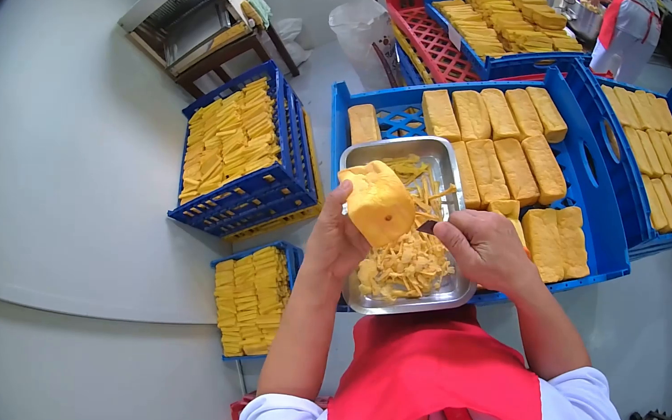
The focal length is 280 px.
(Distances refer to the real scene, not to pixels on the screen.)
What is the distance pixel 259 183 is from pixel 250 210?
10.79 inches

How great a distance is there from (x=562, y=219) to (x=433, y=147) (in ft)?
0.942

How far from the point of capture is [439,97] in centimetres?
54.5

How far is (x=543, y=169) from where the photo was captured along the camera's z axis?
1.381 ft

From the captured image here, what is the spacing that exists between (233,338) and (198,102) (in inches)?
53.46

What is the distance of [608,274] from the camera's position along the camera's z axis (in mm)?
315

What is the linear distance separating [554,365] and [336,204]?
0.344 meters

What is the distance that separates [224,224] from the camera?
142.2cm

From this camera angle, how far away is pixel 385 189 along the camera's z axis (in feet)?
0.967

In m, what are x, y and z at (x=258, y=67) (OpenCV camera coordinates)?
(-0.435, -0.792, 1.339)

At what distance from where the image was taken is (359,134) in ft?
1.837

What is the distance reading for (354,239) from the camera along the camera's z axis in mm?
371

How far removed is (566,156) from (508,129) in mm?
178

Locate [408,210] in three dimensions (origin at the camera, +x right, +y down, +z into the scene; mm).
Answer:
(80, 0, 299)

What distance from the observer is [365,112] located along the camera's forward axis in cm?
58.2

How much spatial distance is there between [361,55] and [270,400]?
4.950ft

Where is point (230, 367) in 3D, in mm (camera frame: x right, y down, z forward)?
(-586, 826, 1229)

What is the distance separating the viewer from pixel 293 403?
0.925ft
